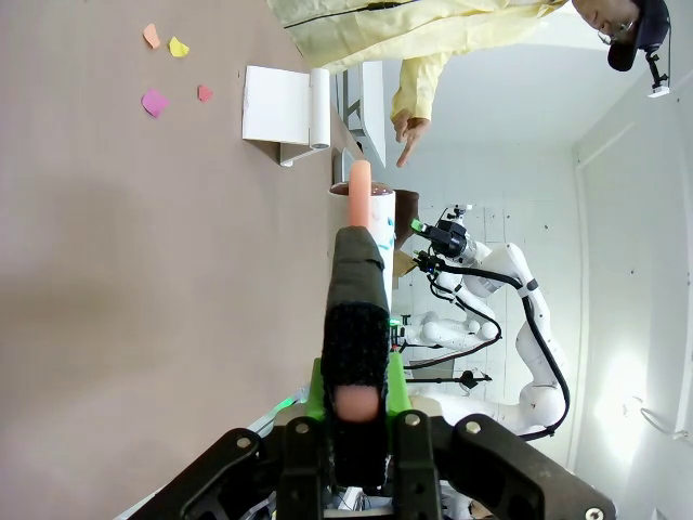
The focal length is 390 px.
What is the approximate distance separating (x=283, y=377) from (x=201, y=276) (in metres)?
0.252

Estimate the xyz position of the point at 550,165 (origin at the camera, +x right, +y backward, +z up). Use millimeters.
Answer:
(2191, -3863, 1285)

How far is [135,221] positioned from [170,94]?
12.4 cm

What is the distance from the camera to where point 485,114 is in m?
3.447

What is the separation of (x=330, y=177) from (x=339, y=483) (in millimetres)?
781

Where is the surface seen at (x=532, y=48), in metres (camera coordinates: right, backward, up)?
(1.336, -2.367, 1.742)

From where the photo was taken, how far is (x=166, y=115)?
11.67 inches

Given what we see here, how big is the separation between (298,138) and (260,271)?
0.583 ft

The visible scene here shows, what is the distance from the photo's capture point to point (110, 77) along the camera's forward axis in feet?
0.737

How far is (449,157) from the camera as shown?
13.498ft

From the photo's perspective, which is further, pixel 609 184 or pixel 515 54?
pixel 609 184

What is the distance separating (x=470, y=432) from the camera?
0.097 m

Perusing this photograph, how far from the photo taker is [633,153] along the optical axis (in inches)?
99.76

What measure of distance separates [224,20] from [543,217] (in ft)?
13.619

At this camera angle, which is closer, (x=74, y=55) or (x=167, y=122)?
(x=74, y=55)

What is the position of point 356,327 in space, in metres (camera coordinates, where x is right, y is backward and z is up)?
(0.001, -0.101, -0.012)

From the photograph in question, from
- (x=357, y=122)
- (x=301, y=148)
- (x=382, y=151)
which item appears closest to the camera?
(x=301, y=148)

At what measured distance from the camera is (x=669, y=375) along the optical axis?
1.955 meters

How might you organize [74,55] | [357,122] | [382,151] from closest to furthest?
[74,55]
[357,122]
[382,151]

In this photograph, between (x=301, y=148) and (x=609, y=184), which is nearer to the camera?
(x=301, y=148)

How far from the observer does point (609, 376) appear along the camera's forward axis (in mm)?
2955

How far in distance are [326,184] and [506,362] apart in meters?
3.521

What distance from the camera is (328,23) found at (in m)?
0.766
